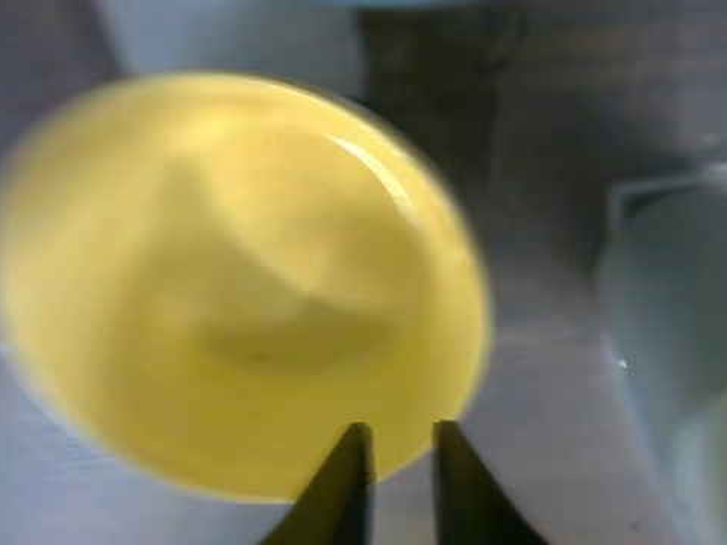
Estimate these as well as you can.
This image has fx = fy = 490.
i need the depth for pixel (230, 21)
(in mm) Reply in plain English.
The distance between the lens and pixel (230, 21) is 153mm.
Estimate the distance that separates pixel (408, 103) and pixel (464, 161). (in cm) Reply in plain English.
Measured in 3D, the distance from pixel (408, 103) to pixel (464, 161) is 2.6cm.
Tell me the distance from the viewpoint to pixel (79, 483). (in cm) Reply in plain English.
Relative to the camera, pixel (79, 483) sits at a depth of 25.5cm.
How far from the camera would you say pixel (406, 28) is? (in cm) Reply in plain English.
The estimated depth of pixel (406, 28) from the camera is 14.7cm.
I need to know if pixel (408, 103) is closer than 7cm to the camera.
no
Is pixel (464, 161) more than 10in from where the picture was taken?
no
